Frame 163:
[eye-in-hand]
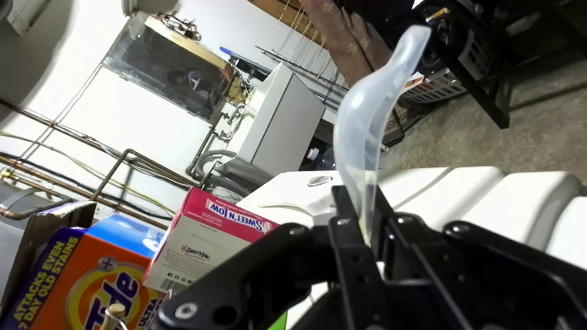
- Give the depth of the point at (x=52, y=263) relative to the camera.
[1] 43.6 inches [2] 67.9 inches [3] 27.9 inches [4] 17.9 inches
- [4]
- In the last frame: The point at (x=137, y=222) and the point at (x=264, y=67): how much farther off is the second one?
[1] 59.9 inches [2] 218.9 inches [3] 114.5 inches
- [1]
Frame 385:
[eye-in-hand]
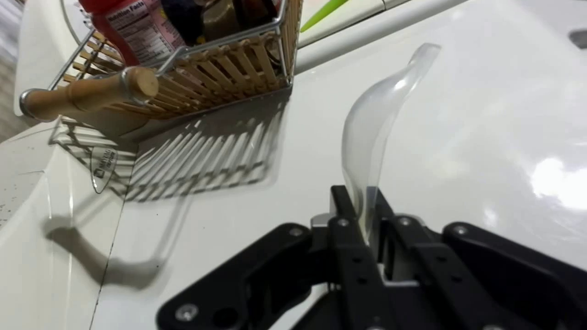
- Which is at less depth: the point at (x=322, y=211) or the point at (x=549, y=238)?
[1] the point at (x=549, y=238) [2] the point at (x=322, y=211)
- [1]
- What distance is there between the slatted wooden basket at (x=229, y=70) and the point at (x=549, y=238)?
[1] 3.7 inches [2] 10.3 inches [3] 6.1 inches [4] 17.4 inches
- [2]
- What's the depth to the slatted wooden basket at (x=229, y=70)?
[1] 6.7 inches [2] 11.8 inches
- [2]
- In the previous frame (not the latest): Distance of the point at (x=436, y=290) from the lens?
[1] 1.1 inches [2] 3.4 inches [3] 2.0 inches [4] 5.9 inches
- [2]
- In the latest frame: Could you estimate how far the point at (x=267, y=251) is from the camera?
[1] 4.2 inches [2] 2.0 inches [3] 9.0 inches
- [1]
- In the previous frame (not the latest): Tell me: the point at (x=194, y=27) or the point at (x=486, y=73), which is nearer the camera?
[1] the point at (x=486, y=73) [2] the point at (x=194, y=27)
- [1]
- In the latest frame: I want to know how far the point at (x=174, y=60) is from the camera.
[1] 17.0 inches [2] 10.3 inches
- [2]
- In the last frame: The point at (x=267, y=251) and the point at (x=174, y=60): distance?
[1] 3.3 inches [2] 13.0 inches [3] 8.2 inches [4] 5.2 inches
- [3]
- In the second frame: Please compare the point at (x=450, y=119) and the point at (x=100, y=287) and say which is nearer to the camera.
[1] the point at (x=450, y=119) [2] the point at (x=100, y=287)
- [1]
